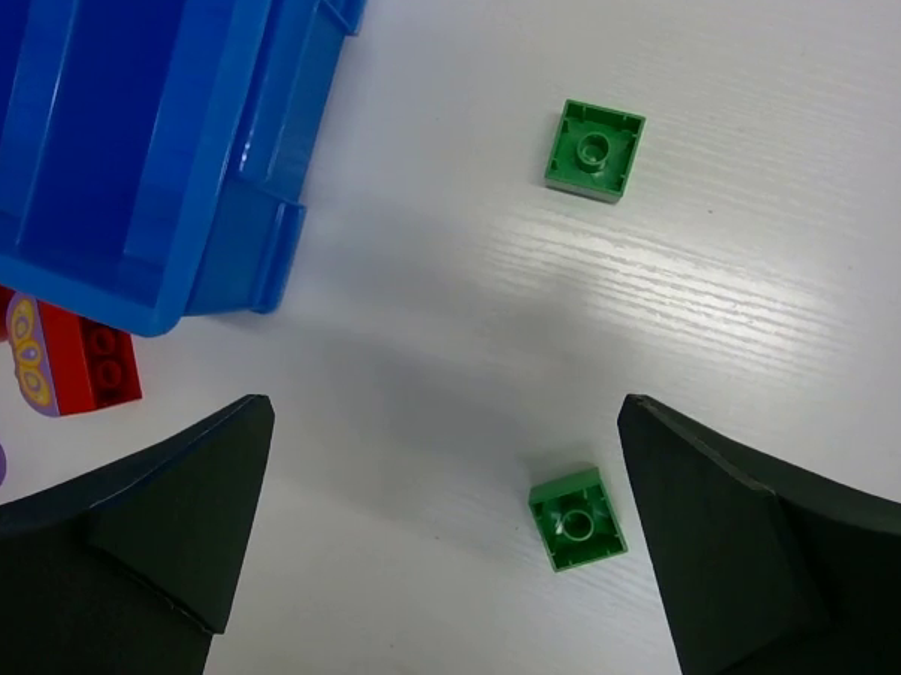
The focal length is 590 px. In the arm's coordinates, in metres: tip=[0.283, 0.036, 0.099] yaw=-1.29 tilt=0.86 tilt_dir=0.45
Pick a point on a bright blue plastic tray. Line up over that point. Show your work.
Bright blue plastic tray: at (147, 93)
Going straight down, the gripper lands at: (495, 368)
Offset right in the picture ≈ -0.165 m
Offset up in the picture ≈ 0.131 m
Picture right, in the arm's axes = (cos(yaw), sin(yaw)) = (cos(-1.29), sin(-1.29)) = (0.277, -0.961)
Picture up, in the arm's axes = (-sin(yaw), cos(yaw)) = (0.961, 0.277)
Move = offset right * picture right + offset up * picture up = -0.165 * (0.277, -0.961) + 0.131 * (0.961, 0.277) = (0.080, 0.195) m
Target = tip + move = (0.283, 0.036) + (0.080, 0.195) = (0.363, 0.231) m
Length of the move = sqrt(0.080^2 + 0.195^2) = 0.211 m
Lined up already (within 0.02 m)? 0.211 >= 0.02, so no
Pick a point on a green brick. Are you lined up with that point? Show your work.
Green brick: at (598, 138)
Going straight down, the gripper lands at: (495, 368)
Offset right in the picture ≈ 0.043 m
Offset up in the picture ≈ 0.093 m
Picture right, in the arm's axes = (cos(yaw), sin(yaw)) = (cos(-1.29), sin(-1.29)) = (0.277, -0.961)
Picture up, in the arm's axes = (-sin(yaw), cos(yaw)) = (0.961, 0.277)
Move = offset right * picture right + offset up * picture up = 0.043 * (0.277, -0.961) + 0.093 * (0.961, 0.277) = (0.101, -0.016) m
Target = tip + move = (0.283, 0.036) + (0.101, -0.016) = (0.384, 0.020) m
Length of the move = sqrt(0.101^2 + (-0.016)^2) = 0.102 m
Lined up (within 0.02 m)? 0.102 >= 0.02, so no
